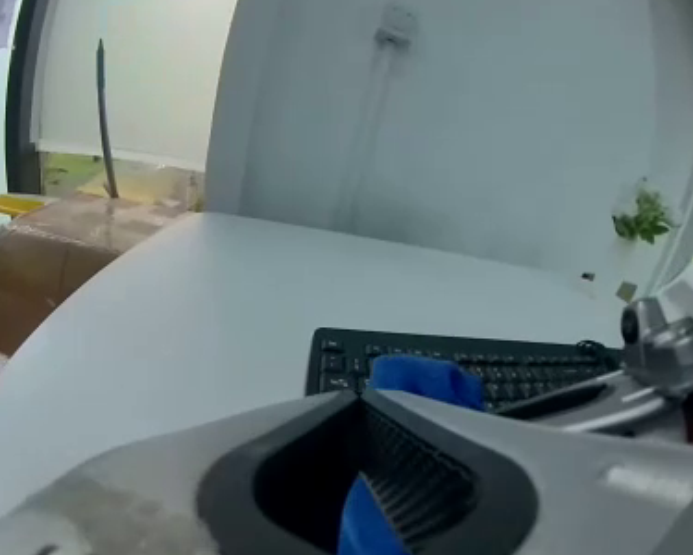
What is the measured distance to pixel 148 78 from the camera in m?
0.695

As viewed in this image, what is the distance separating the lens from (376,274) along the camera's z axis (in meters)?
0.427

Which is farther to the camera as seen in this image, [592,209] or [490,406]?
[592,209]

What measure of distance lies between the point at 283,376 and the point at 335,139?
0.570m

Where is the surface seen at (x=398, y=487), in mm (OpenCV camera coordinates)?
(17, 70, 81)

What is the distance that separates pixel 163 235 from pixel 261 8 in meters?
0.521

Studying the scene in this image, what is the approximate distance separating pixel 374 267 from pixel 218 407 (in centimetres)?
32.7

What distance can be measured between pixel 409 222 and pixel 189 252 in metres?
0.566

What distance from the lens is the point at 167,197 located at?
1.032 metres

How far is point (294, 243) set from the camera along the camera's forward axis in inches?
18.91

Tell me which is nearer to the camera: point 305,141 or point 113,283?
point 113,283

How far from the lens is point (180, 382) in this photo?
17.9 cm

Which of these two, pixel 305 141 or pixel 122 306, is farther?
pixel 305 141

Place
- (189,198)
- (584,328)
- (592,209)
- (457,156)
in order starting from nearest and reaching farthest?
(584,328) < (457,156) < (592,209) < (189,198)

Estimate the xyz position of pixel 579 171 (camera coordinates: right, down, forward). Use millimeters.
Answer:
(803, -350, 743)

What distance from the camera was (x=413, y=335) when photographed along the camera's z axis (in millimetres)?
262

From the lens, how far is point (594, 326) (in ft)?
1.325

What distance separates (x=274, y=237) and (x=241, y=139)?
10.72 inches

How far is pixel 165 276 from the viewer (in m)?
0.289

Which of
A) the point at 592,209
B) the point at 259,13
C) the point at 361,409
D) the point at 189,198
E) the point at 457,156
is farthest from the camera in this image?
the point at 189,198

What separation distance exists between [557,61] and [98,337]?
44.64 inches

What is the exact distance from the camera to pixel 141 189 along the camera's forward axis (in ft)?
3.117

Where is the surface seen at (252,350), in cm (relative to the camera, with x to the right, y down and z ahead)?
(-7.9, 6.2, 22.6)
